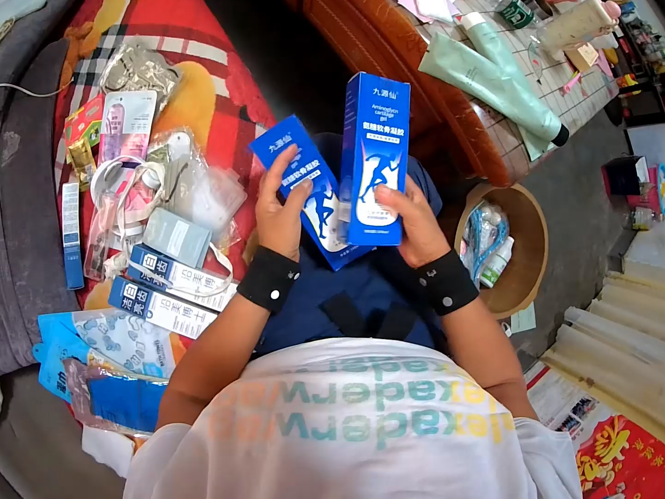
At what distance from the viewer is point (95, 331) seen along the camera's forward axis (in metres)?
0.33

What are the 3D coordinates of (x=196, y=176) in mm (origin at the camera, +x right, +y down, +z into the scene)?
(-200, -109, 376)

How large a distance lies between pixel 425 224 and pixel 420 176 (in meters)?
0.15

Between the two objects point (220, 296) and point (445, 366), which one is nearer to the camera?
point (445, 366)

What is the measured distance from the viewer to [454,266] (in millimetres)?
295

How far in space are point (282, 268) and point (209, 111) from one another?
287 mm

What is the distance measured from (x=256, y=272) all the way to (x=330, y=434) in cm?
18.6

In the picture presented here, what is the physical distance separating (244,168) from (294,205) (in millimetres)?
163

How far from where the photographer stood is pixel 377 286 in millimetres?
367

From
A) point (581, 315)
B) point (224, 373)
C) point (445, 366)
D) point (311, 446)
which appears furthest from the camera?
point (581, 315)

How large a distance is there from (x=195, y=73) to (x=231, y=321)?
1.318 ft

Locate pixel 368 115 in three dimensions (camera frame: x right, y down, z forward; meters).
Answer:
(0.037, -0.137, 0.267)

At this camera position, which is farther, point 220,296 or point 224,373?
point 220,296

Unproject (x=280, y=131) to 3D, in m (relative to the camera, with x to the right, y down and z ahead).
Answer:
(-0.058, -0.132, 0.294)

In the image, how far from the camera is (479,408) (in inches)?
6.58

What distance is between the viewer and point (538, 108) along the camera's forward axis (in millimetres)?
312

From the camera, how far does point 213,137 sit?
0.39 meters

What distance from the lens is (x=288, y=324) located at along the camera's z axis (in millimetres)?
339

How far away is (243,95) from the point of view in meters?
0.40

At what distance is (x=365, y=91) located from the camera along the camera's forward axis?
0.854ft

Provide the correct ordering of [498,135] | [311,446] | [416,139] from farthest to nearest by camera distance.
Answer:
[416,139]
[498,135]
[311,446]

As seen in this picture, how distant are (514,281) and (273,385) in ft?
2.93

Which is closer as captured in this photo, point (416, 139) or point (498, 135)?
point (498, 135)
